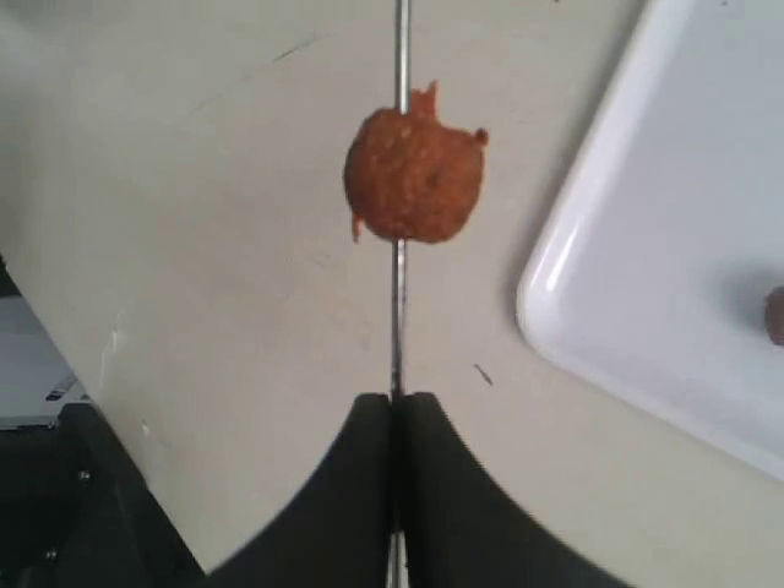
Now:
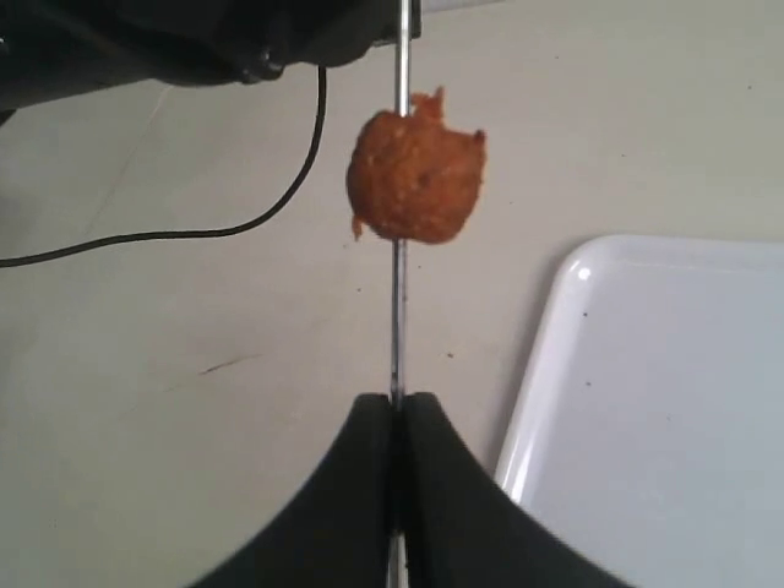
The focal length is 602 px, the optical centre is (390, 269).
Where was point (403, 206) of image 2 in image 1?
moved
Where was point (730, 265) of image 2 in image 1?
out of view
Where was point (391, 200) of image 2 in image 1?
moved
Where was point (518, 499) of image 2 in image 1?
[622, 134]
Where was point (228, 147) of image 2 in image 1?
out of view
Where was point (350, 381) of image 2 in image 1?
[437, 47]
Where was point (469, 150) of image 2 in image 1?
moved
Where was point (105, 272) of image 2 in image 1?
out of view
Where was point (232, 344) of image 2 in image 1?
[305, 28]
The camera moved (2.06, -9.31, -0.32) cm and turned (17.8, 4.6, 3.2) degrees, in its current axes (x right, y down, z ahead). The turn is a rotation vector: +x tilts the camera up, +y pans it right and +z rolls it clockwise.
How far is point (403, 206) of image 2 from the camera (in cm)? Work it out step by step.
In image 1: it moved, so can't triangulate
Depth by eye ≈ 9.6 cm
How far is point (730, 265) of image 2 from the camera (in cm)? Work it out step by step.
In image 1: out of view, so can't triangulate
Depth by eye ≈ 29.6 cm
